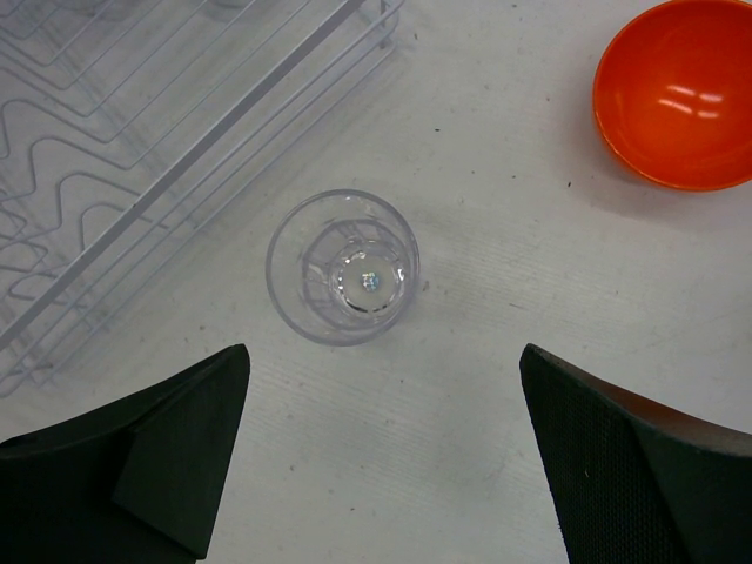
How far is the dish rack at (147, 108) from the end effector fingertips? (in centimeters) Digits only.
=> 33
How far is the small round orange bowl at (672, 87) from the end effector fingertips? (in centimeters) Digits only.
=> 26
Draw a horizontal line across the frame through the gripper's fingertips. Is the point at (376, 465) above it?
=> no
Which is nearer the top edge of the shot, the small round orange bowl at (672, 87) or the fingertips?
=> the small round orange bowl at (672, 87)
